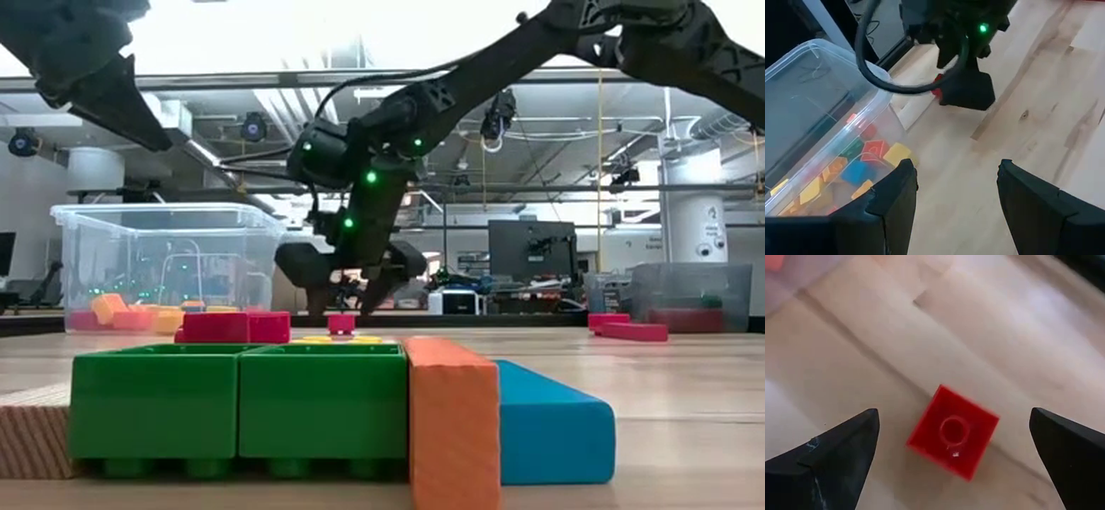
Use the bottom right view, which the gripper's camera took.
Relative to my fingertips, how far to the side is the small red block seen at (953, 430) in mm?
Left by 4 millimetres.

Looking through the gripper camera, what's the vertical distance between the gripper's aim line and the small red block seen at (953, 430) in mm?
Down by 3 millimetres.

